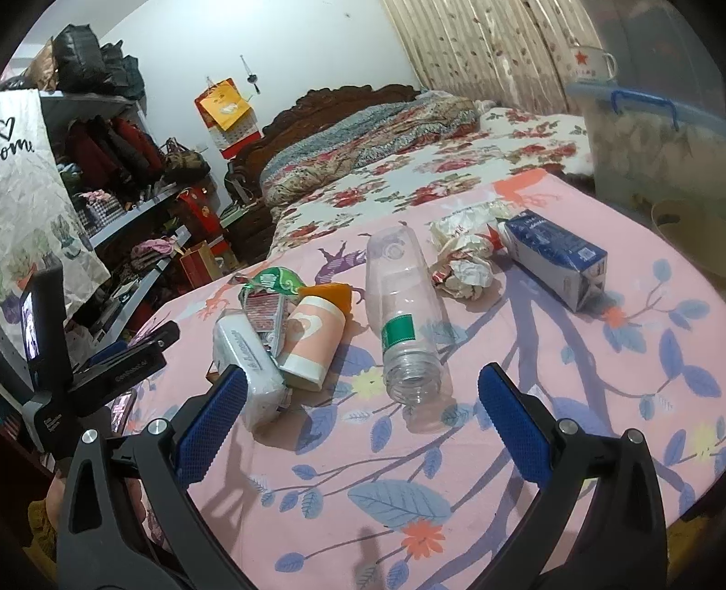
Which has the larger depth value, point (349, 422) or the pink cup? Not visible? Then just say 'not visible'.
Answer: the pink cup
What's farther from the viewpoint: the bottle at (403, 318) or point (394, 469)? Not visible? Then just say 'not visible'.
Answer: the bottle at (403, 318)
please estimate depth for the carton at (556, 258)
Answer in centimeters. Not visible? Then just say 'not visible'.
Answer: about 19.9 centimeters
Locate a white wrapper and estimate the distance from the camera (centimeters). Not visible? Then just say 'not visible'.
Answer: (252, 368), 20.9 centimeters
